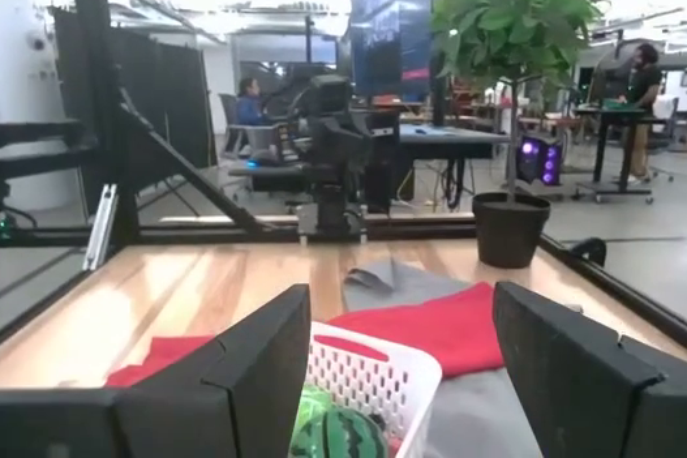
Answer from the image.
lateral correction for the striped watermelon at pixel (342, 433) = left 2.3 cm
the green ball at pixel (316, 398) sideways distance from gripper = left 4.2 cm
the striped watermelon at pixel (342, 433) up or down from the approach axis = down
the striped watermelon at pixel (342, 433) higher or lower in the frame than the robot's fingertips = lower
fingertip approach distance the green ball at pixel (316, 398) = 12.7 cm
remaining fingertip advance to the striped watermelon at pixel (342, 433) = 9.4 cm
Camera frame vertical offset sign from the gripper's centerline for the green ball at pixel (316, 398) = down
